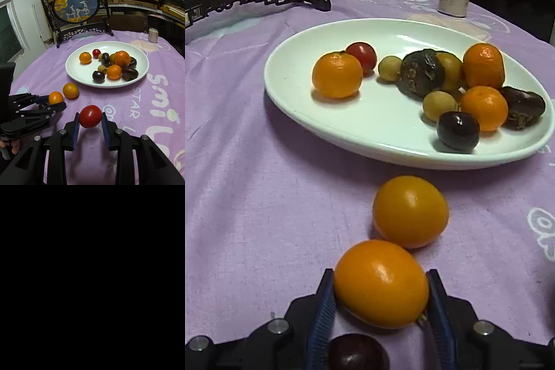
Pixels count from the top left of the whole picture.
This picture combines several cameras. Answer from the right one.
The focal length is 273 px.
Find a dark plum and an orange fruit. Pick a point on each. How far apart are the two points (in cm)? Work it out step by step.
Dark plum: pixel (355, 366), depth ≈ 8.1 cm
Orange fruit: pixel (381, 283), depth ≈ 9.8 cm
Difference across the image ≈ 2.7 cm
Depth difference = 9.8 − 8.1 = 1.7 cm
Distance = √(difference across the image² + depth difference²) = √(2.7² + 1.7²) = 3.2 cm
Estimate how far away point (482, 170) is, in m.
0.182
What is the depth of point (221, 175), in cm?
15.0
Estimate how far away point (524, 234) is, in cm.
15.2
